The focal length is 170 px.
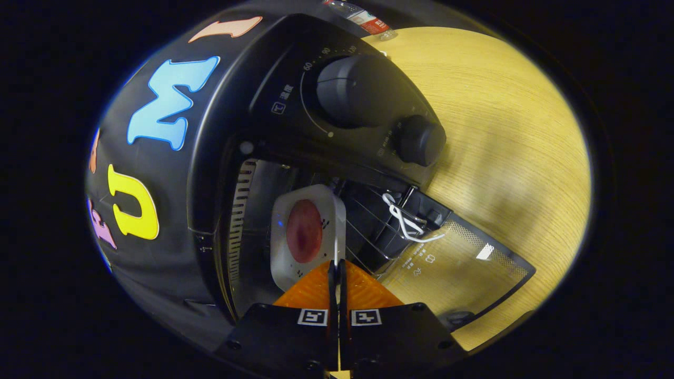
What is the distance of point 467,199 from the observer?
0.130 metres

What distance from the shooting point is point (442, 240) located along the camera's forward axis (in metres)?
0.138

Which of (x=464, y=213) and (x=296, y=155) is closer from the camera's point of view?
(x=296, y=155)

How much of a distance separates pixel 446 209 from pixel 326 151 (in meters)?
0.100

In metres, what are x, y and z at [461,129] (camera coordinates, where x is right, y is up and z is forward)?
(0.133, 0.080, 0.141)

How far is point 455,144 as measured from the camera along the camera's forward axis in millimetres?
147

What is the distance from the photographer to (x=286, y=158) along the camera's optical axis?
61 mm

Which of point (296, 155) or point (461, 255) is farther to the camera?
point (461, 255)

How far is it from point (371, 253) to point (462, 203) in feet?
0.347

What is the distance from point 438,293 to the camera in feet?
0.392

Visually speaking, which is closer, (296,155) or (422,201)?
(296,155)

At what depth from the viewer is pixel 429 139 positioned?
0.076 m

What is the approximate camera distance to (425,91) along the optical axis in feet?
0.584

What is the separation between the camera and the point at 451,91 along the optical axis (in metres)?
0.148

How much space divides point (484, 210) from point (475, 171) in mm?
45

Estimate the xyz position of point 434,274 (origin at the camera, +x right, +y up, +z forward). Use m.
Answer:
(0.093, -0.096, 0.132)
